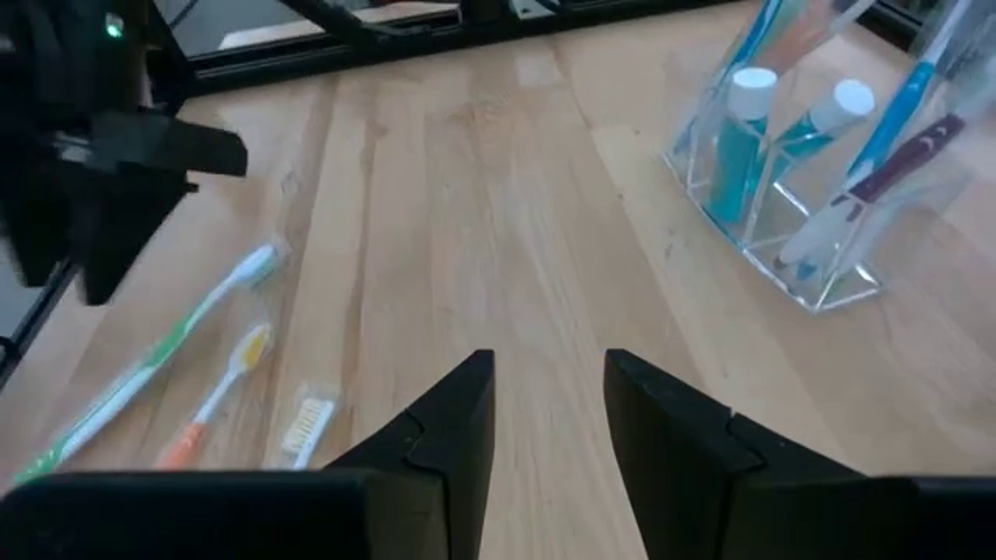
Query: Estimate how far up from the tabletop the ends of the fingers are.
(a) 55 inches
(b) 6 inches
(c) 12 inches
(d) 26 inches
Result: (b)
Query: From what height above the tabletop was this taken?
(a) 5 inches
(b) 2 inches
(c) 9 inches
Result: (c)
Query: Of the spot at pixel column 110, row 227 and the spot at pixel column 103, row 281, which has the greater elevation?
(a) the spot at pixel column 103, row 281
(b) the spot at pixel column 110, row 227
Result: (b)
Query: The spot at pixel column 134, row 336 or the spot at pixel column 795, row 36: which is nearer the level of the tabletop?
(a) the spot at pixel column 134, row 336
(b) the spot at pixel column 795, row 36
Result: (a)
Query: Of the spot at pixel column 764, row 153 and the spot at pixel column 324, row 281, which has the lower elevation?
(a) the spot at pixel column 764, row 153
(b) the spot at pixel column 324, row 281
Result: (b)
